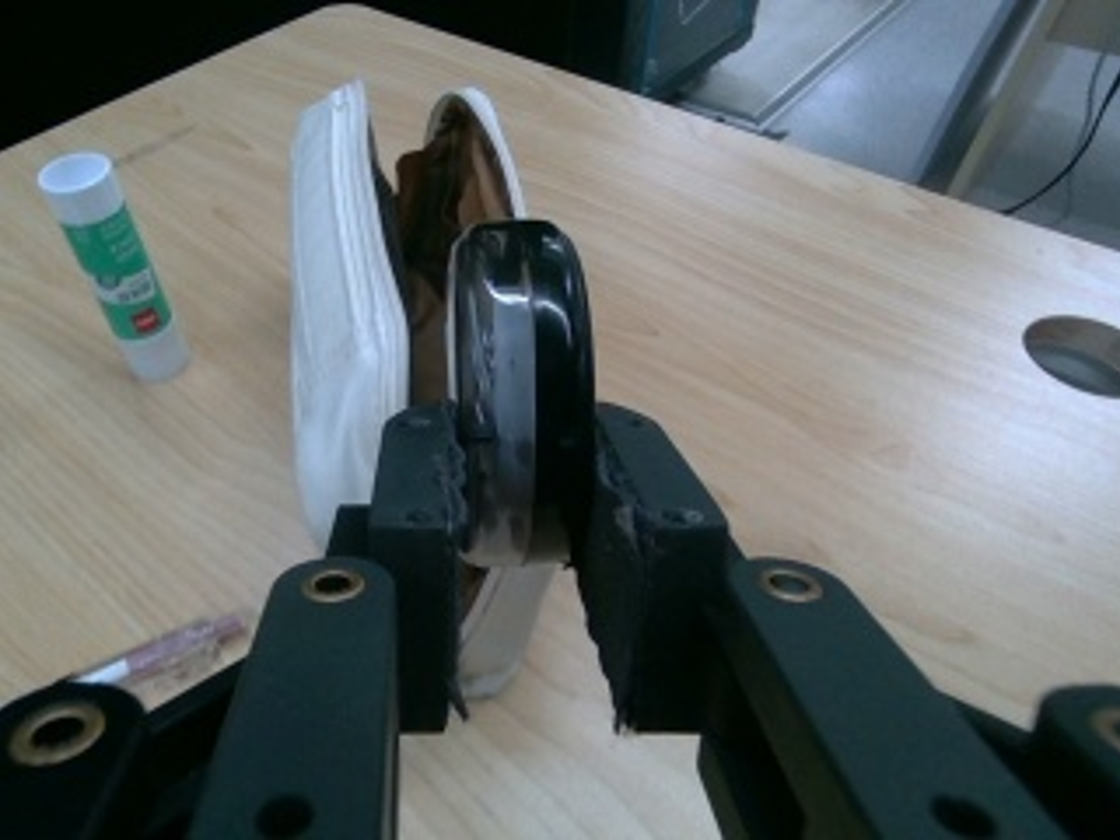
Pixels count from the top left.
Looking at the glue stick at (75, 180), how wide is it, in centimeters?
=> 2.2 centimeters.
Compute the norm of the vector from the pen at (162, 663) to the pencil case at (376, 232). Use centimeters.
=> 15.0 centimeters.
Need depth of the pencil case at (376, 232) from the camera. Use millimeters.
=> 204 millimeters.
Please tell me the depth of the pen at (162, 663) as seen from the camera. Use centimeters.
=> 23.9 centimeters.
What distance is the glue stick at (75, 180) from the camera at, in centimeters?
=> 26.5 centimeters.
